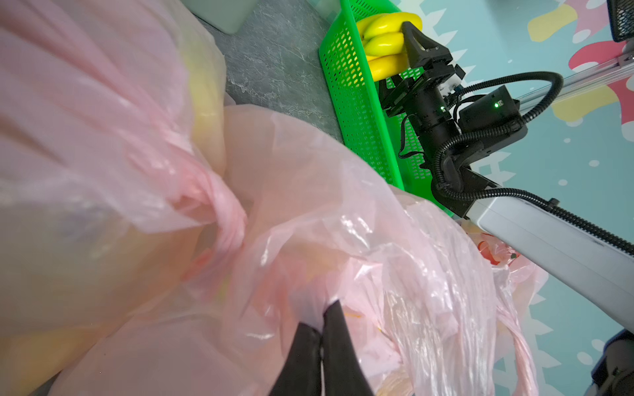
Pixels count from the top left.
nearest to cam (the point at x=349, y=344|the point at x=251, y=64) = The point at x=349, y=344.
distance from camera to the point at x=449, y=95 = 13.8 inches.
camera proximity the point at x=244, y=70 vs the point at x=418, y=92 = The point at x=244, y=70.
the point at x=349, y=344 to the point at x=321, y=54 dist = 15.6 inches.
